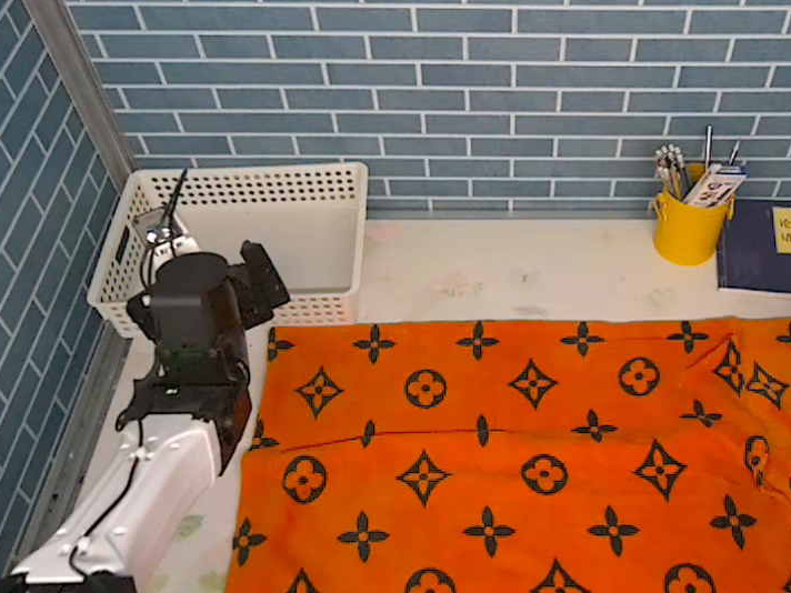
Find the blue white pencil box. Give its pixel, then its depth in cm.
(726, 180), 104.2 cm
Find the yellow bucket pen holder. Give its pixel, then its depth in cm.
(690, 233), 115.3 cm
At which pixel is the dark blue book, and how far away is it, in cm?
(763, 242), 119.7 cm
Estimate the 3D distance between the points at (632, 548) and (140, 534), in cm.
55.5
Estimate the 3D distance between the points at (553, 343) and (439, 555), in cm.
31.9
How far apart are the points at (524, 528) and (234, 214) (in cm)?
64.5
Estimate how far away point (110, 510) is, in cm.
50.6
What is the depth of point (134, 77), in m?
1.080
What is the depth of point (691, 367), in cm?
104.1
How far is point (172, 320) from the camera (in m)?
0.637
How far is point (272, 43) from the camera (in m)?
1.043
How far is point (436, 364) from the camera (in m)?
1.058
